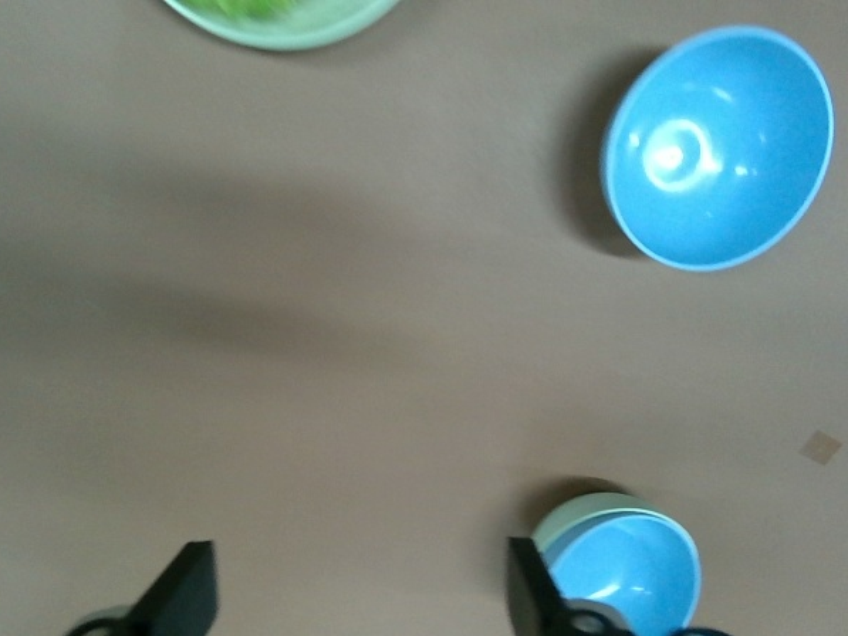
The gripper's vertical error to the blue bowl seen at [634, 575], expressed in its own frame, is 6.1 in down.
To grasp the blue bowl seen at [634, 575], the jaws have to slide right.
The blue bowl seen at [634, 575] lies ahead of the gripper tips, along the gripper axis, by 11.2 in.
